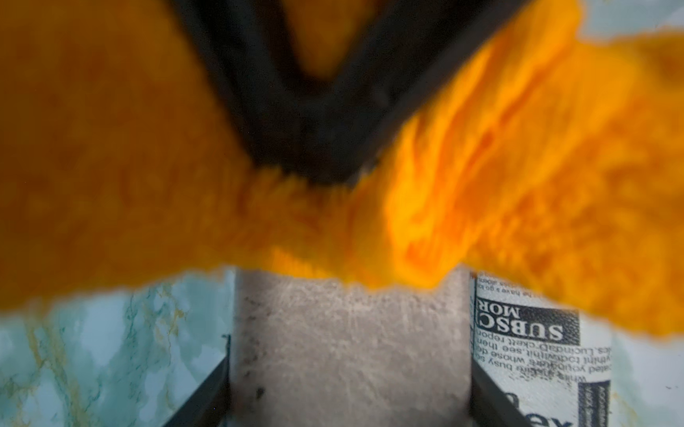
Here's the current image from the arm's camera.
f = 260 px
- the spot at pixel column 162, row 400 to the spot at pixel column 503, row 355 dist (centimeters): 24
- the spot at pixel column 91, row 352 or the spot at pixel column 503, row 355 nearer camera: spot at pixel column 503, row 355
- depth reading for the spot at pixel column 161, row 400 (centimeters): 20
- distance from camera to the spot at pixel column 527, row 119 (centimeters): 5
- the spot at pixel column 162, row 400 depth beyond the spot at pixel column 589, row 349 (centimeters): 8
